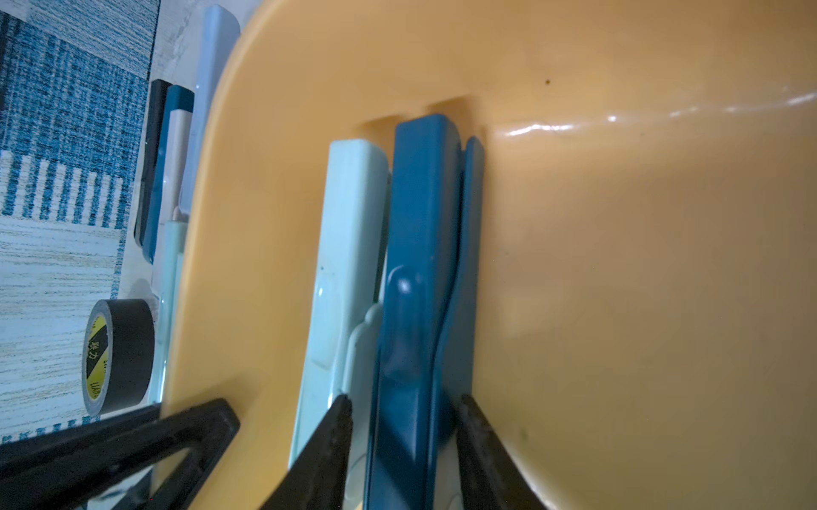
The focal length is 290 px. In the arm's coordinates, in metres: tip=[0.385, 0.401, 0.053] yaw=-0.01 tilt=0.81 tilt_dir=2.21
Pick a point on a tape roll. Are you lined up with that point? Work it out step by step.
Tape roll: at (118, 354)
Going straight down, the gripper lands at: (405, 416)
Error right in the picture ≈ -0.326 m
Error up in the picture ≈ -0.014 m, ignoring height (the point only appears above the landing spot because of the viewpoint)
Picture right, in the arm's axes = (cos(yaw), sin(yaw)) = (cos(-0.01), sin(-0.01)) = (1.000, -0.010)
Picture up, in the arm's axes = (-sin(yaw), cos(yaw)) = (0.010, 1.000)
Move = error right * picture right + error up * picture up = -0.326 * (1.000, -0.010) + (-0.014) * (0.010, 1.000) = (-0.326, -0.011) m
Goal = tip + move = (0.385, 0.401) + (-0.326, -0.011) = (0.059, 0.390) m
Length of the move = sqrt((-0.326)^2 + (-0.011)^2) = 0.326 m
Lined up (within 0.02 m)? 0.326 >= 0.02, so no
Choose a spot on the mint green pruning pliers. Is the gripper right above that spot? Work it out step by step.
Mint green pruning pliers: at (348, 230)
Going straight down, the gripper lands at: (405, 416)
Error right in the picture ≈ -0.023 m
Error up in the picture ≈ 0.061 m
Picture right, in the arm's axes = (cos(yaw), sin(yaw)) = (cos(-0.01), sin(-0.01)) = (1.000, -0.010)
Picture up, in the arm's axes = (-sin(yaw), cos(yaw)) = (0.010, 1.000)
Move = error right * picture right + error up * picture up = -0.023 * (1.000, -0.010) + 0.061 * (0.010, 1.000) = (-0.022, 0.061) m
Goal = tip + move = (0.385, 0.401) + (-0.022, 0.061) = (0.363, 0.462) m
Length of the move = sqrt((-0.022)^2 + 0.061^2) = 0.065 m
Lined up (within 0.02 m)? 0.065 >= 0.02, so no
